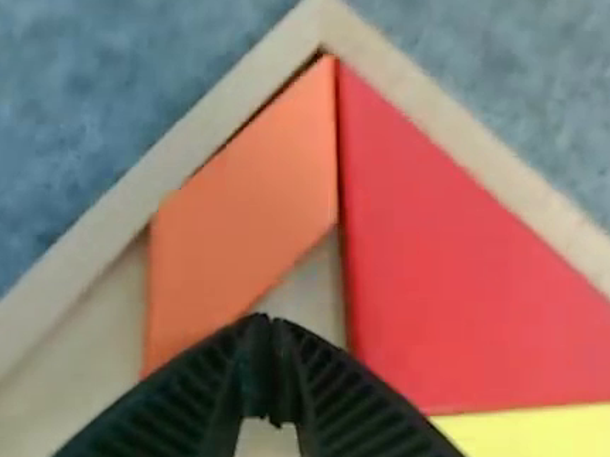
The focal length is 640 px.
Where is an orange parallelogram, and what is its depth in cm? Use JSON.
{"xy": [244, 212], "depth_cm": 12.0}
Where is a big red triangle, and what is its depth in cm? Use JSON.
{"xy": [464, 253], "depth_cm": 12.4}
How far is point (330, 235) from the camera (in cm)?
12.8
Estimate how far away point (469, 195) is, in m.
0.126
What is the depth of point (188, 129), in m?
0.123
